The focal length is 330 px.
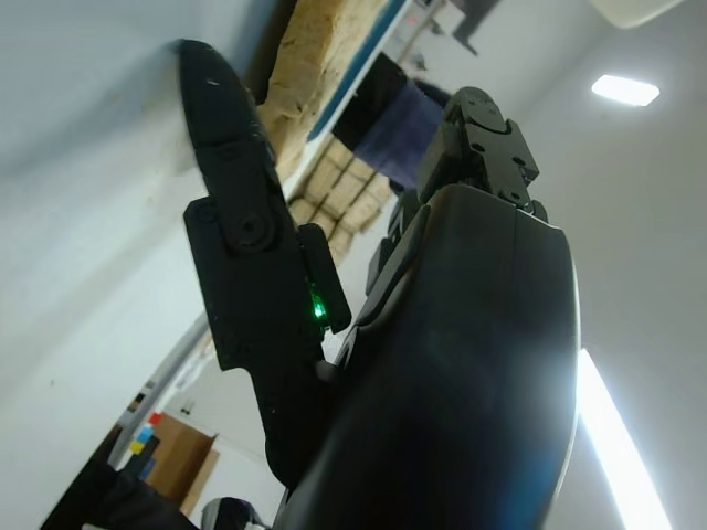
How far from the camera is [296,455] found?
69 millimetres
